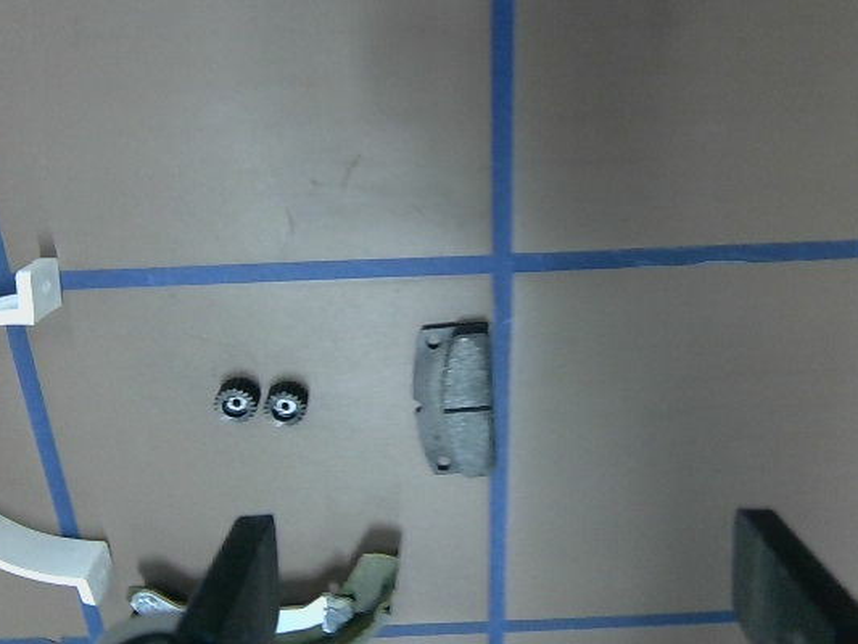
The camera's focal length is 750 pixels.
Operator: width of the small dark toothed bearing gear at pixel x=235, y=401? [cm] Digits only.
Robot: 2.3
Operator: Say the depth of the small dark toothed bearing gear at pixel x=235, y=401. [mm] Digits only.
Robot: 393
